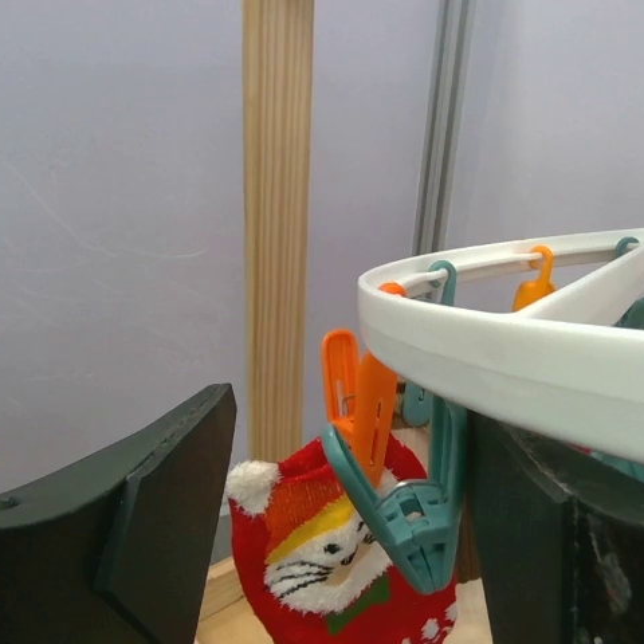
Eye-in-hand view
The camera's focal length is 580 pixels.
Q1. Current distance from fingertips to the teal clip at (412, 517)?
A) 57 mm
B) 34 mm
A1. B

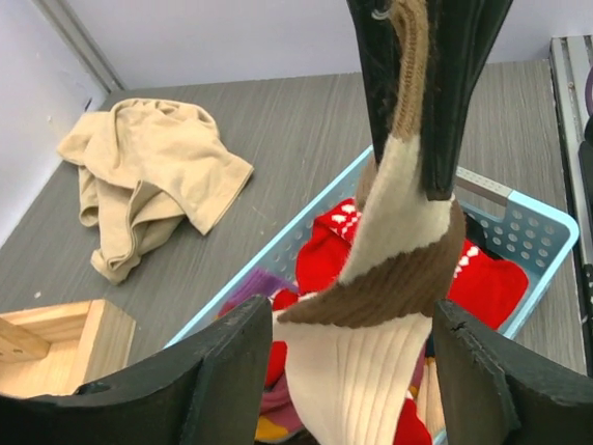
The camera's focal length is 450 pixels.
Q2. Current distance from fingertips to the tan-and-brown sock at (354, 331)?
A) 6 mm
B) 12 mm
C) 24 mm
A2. C

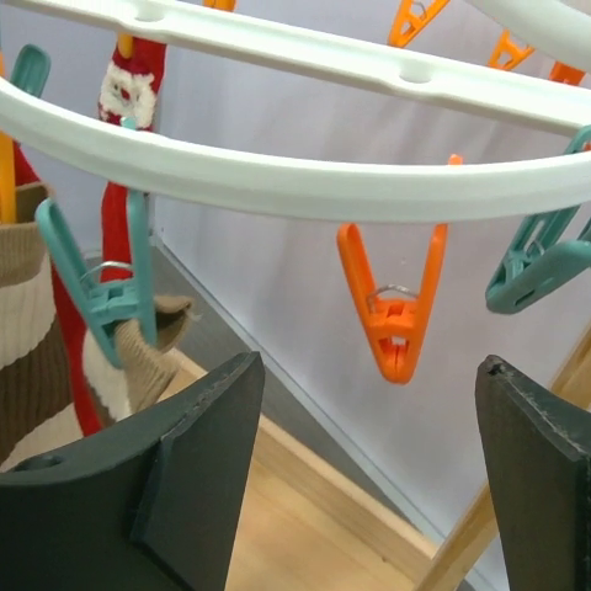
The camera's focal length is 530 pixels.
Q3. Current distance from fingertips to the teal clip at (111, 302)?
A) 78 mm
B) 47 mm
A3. A

